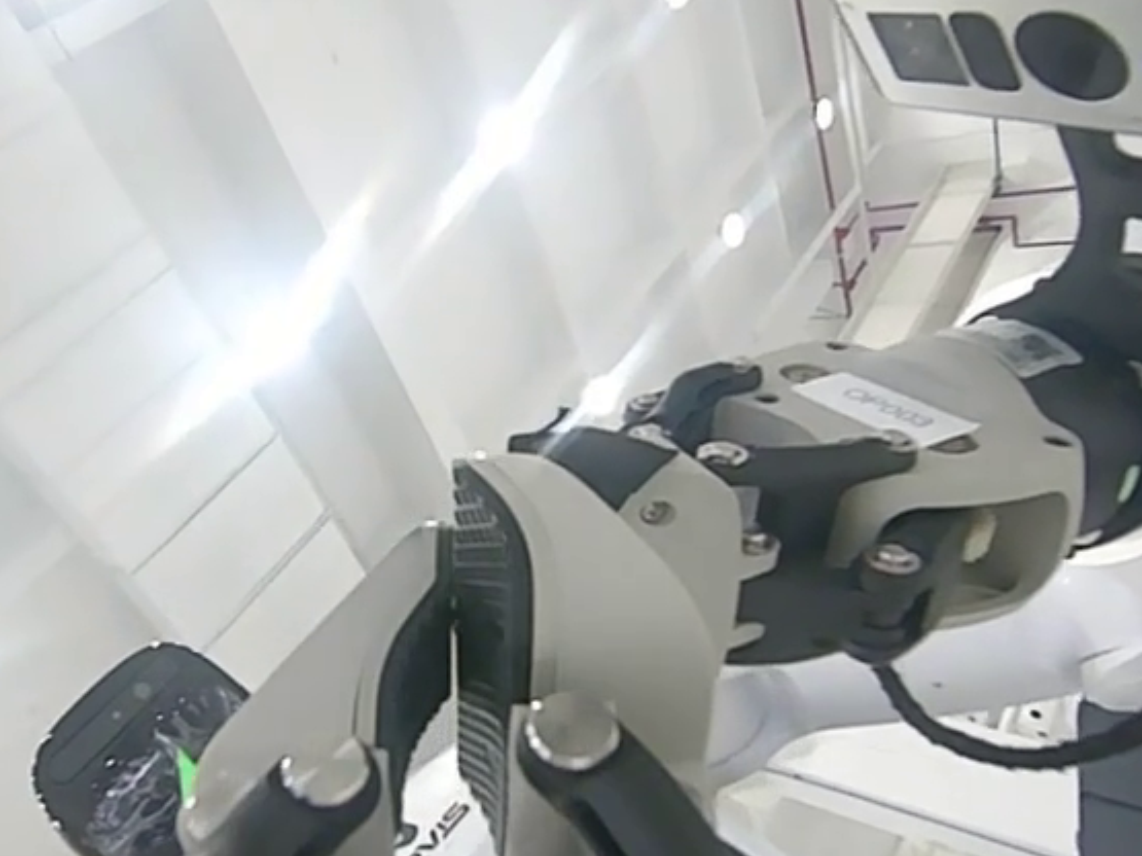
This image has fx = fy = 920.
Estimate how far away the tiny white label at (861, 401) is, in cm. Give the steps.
Real span ~ 3.4 cm
Edge pixels: (809, 382), (956, 436)
Span in the image = sqrt((956 - 809)**2 + (436 - 382)**2) = 157 px
Distance from the camera = focal length * real span / span in the image = 920 * 3.4 / 157 = 19.9 cm
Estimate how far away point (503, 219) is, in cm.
555.8
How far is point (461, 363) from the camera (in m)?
5.502
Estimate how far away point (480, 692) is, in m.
0.116
